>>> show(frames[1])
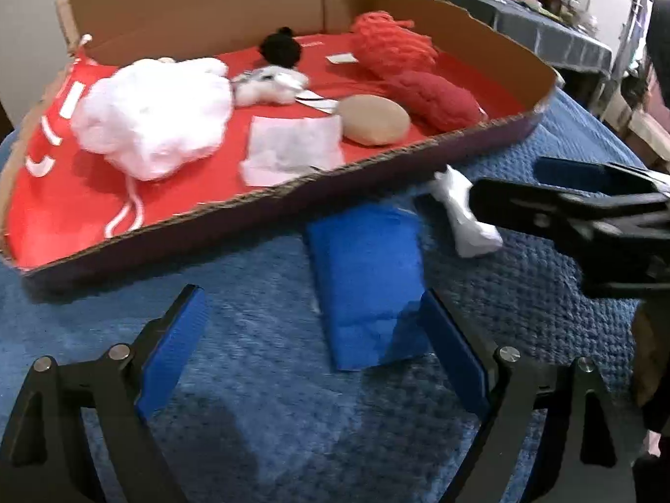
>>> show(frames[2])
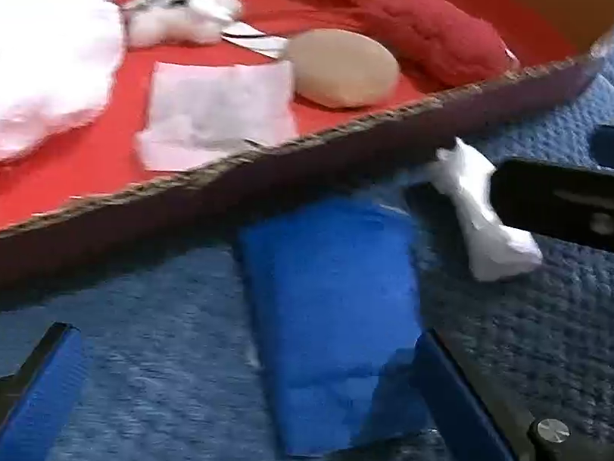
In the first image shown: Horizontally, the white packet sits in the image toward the right.
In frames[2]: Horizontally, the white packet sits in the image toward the right.
